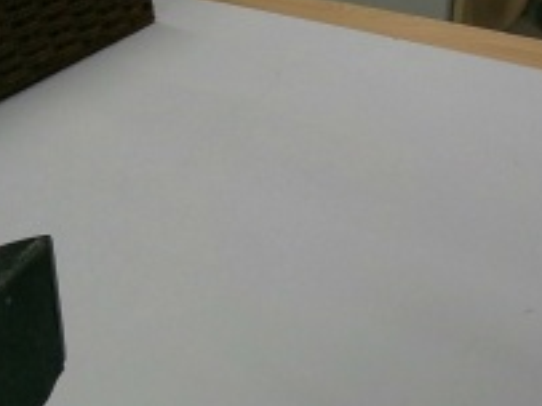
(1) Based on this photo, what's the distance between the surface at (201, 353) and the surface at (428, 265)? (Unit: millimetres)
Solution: Approximately 114 mm.
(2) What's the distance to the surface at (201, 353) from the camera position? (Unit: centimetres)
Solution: Approximately 24.7 cm.
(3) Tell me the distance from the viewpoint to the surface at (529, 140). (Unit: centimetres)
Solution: Approximately 34.7 cm.
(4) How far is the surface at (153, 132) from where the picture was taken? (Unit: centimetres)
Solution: Approximately 39.3 cm.
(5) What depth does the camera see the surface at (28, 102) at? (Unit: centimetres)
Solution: Approximately 44.3 cm.
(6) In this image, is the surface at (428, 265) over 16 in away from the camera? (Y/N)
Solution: N.
